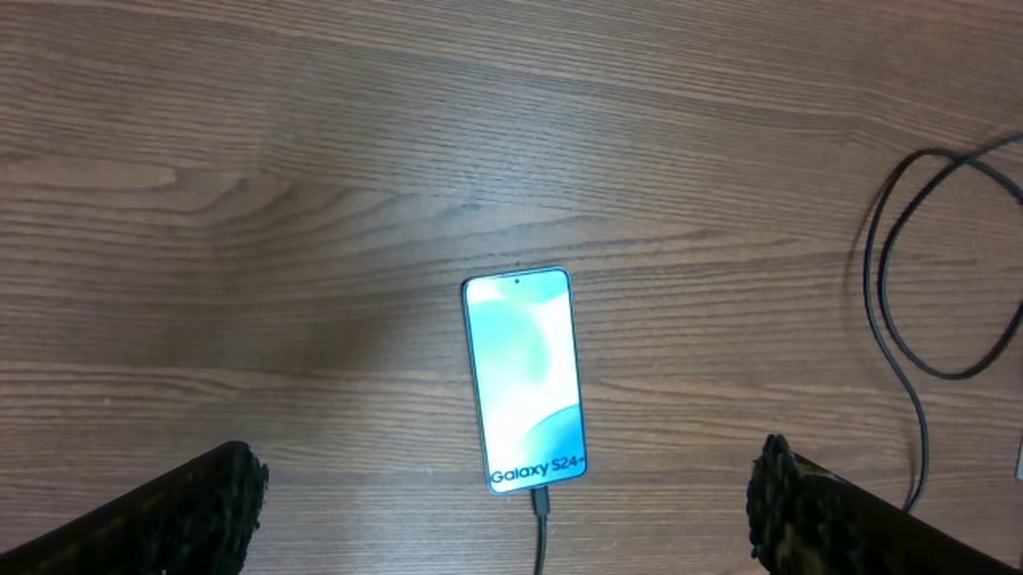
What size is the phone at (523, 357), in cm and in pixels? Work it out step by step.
Real span ≈ 15.7 cm
Edges: (514, 273), (539, 484)
Span in the image = √((539 − 514)² + (484 − 273)²) = 212 px
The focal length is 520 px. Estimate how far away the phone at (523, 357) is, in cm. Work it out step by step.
Depth = focal length × real span / span in the image = 520 × 15.7 / 212 = 38.5 cm
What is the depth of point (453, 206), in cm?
35.2
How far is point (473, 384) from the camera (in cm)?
37.0
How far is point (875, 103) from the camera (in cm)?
41.5
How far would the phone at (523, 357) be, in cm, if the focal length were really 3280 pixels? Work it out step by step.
Depth = focal length × real span / span in the image = 3280 × 15.7 / 212 = 242.9 cm
